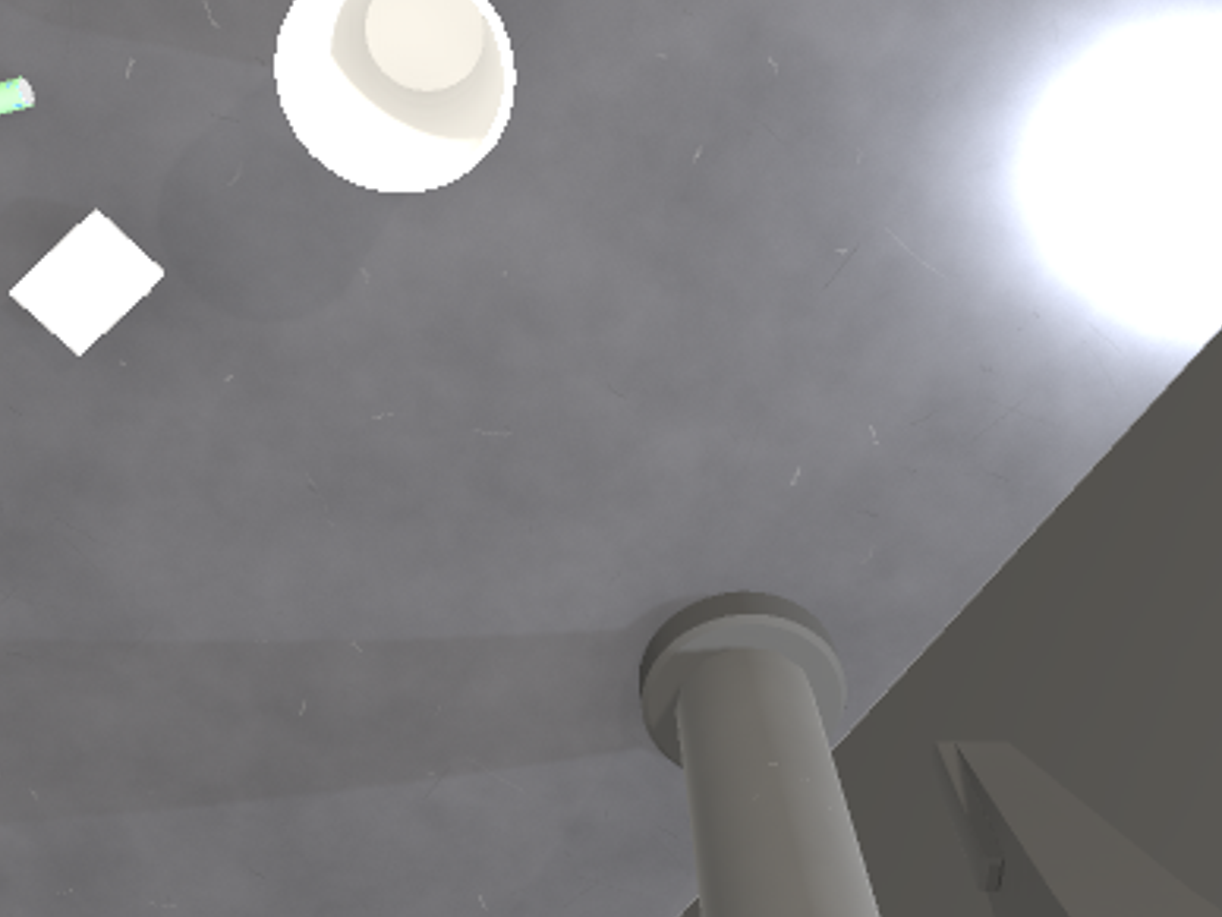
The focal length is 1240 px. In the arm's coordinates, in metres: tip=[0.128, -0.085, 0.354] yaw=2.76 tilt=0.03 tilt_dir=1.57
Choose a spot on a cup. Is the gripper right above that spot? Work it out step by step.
Cup: pixel (395, 70)
Going straight down, the gripper lands at: (529, 91)
Offset right in the image ≈ -0.048 m
Offset up in the image ≈ 0.008 m
Image right, in the arm's axes = (cos(yaw), sin(yaw)) = (cos(2.76), sin(2.76)) = (-0.928, 0.372)
Image up, in the arm's axes = (-sin(yaw), cos(yaw)) = (-0.372, -0.928)
Move = offset right × image right + offset up × image up = -0.048 × (-0.928, 0.372) + 0.008 × (-0.372, -0.928) = (0.042, -0.025) m
New position = tip + move = (0.128, -0.085) + (0.042, -0.025) = (0.170, -0.110) m
Distance to move = √(0.042² + (-0.025)²) = 0.049 m
Lined up (within 0.02 m)? 0.049 ≥ 0.02, so no
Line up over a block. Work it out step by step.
Block: pixel (86, 282)
Going straight down, the gripper lands at: (529, 91)
Offset right in the image ≈ -0.163 m
Offset up in the image ≈ -0.066 m
Image right, in the arm's axes = (cos(yaw), sin(yaw)) = (cos(2.76), sin(2.76)) = (-0.928, 0.372)
Image up, in the arm's axes = (-sin(yaw), cos(yaw)) = (-0.372, -0.928)
Move = offset right × image right + offset up × image up = -0.163 × (-0.928, 0.372) + (-0.066) × (-0.372, -0.928) = (0.176, 0.001) m
New position = tip + move = (0.128, -0.085) + (0.176, 0.001) = (0.304, -0.084) m
Distance to move = √(0.176² + 0.001²) = 0.176 m
Already lined up (within 0.02 m)? 0.176 ≥ 0.02, so no
